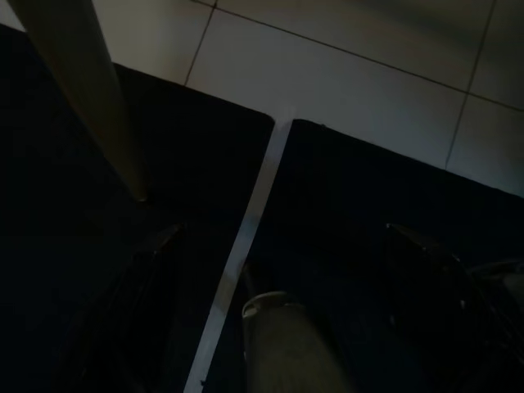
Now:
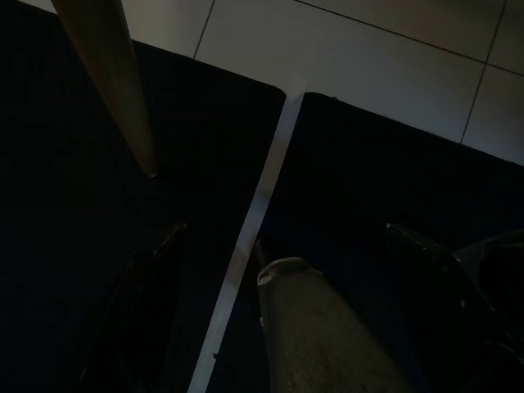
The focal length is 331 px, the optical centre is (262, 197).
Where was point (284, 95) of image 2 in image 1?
[273, 122]
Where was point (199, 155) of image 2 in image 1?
[188, 180]
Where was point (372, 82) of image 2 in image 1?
[359, 109]
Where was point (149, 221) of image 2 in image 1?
[137, 246]
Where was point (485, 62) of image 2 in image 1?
[467, 92]
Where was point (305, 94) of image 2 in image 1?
[294, 121]
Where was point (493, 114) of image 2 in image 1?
[476, 141]
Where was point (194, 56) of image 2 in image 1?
[185, 83]
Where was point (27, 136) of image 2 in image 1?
[16, 160]
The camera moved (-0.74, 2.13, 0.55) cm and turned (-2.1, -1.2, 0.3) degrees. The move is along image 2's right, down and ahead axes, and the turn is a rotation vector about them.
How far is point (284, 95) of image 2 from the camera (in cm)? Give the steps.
Same point in image 1: (273, 122)
Lens distortion: small
Without the rotation = (273, 122) rotated by (2.1, 1.2, -0.3) degrees = (280, 109)
Parallax in y = 109 - 95 = 14 px
Pixels from centre = 109 - 197 = -88 px
Depth = (focal length * move down - pixels from centre * move ahead) / parallax = (331 * 2.13 - (-88) * 0.55) / 14 = (705.03 - (-48.4)) / 14 = 753.43 / 14 = 53.8 cm
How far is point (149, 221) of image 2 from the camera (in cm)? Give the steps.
Same point in image 1: (137, 246)
Lens distortion: small
Without the rotation = (137, 246) rotated by (2.1, 1.2, -0.3) degrees = (146, 234)
Parallax in y = 234 - 221 = 13 px
Pixels from centre = 234 - 197 = 37 px
Depth = (focal length * move down - pixels from centre * move ahead) / parallax = (331 * 2.13 - 37 * 0.55) / 13 = (705.03 - 20.35) / 13 = 684.68 / 13 = 52.7 cm
